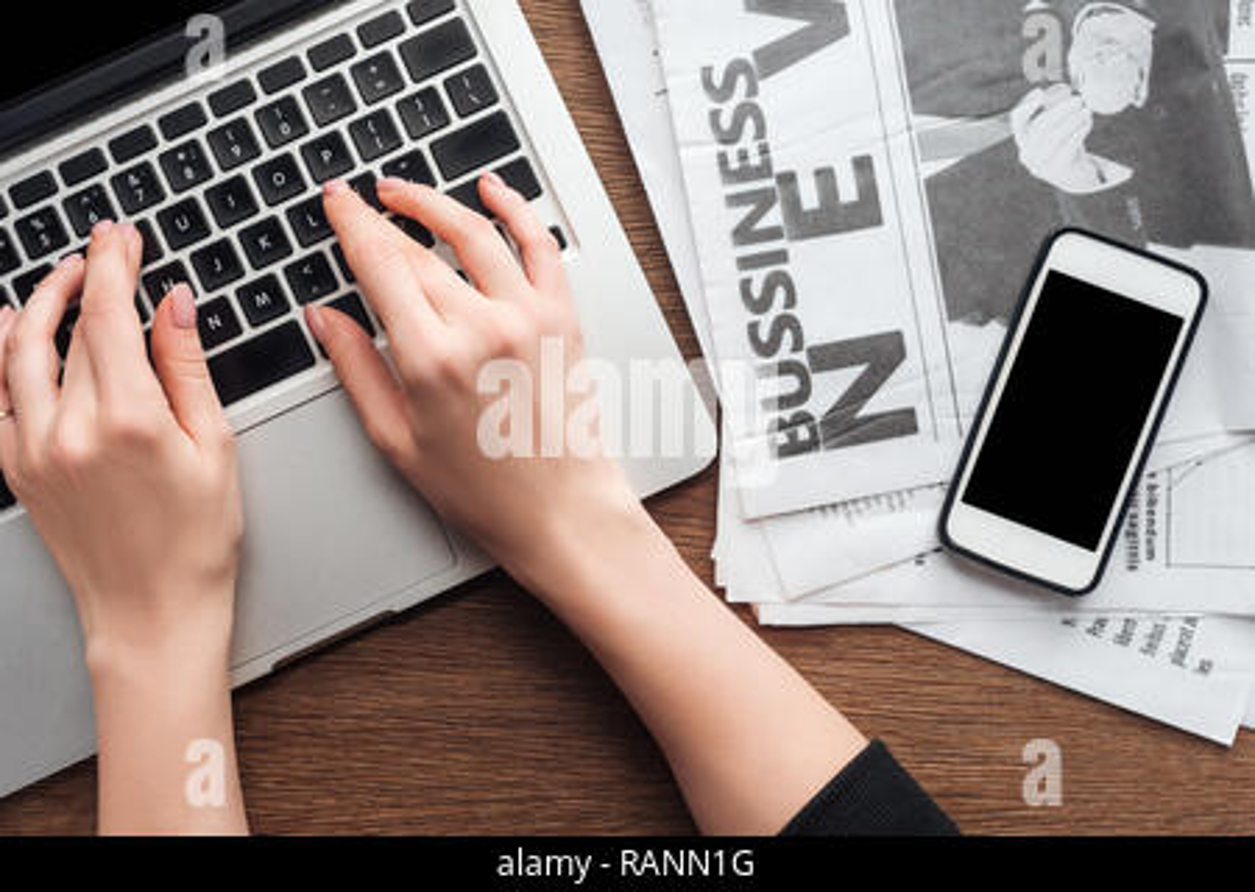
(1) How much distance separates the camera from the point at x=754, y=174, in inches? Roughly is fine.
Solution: 22 inches
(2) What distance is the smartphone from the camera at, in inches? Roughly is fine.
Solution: 21 inches
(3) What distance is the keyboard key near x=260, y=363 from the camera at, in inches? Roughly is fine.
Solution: 20 inches
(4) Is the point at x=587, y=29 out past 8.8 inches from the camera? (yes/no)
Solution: Yes
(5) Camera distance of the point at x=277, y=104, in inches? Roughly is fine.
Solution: 20 inches
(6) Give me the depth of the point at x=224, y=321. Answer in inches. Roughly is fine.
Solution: 20 inches
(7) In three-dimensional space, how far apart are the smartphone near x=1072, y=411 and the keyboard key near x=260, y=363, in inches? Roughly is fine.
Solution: 12 inches
